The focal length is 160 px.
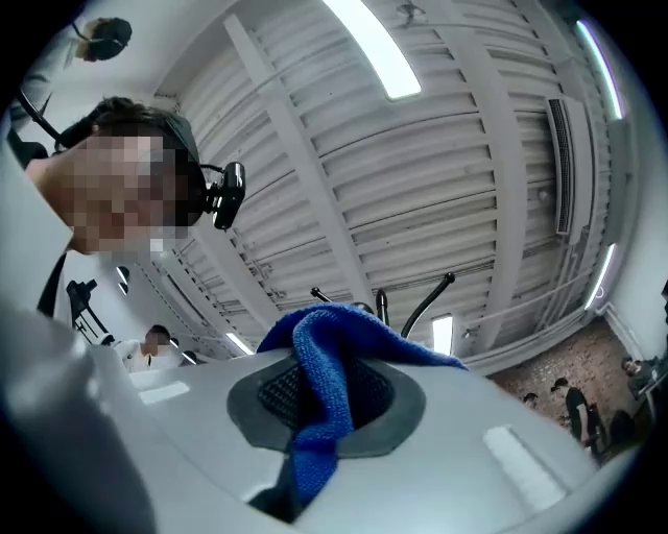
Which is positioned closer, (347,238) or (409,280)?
(347,238)

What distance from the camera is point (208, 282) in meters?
2.745

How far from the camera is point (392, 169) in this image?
1247mm

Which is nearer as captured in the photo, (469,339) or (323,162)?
(323,162)

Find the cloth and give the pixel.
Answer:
(323, 386)

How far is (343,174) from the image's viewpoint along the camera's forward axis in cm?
136.4

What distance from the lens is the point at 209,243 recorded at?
5.902 feet

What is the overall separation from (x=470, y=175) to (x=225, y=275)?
3.082m

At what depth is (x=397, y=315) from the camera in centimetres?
216.5

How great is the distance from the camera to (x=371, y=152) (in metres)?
1.211

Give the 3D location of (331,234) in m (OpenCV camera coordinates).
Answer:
(-0.013, -0.273, 1.441)

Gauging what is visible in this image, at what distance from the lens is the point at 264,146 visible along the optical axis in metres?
1.339

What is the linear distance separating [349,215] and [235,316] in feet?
10.916

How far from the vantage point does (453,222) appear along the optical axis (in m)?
1.346

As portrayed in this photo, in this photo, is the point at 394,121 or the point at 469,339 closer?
the point at 394,121

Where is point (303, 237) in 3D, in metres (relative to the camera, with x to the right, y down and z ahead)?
(-0.347, -0.309, 1.816)

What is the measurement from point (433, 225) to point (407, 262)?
1.620 ft

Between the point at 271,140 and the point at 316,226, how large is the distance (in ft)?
3.396
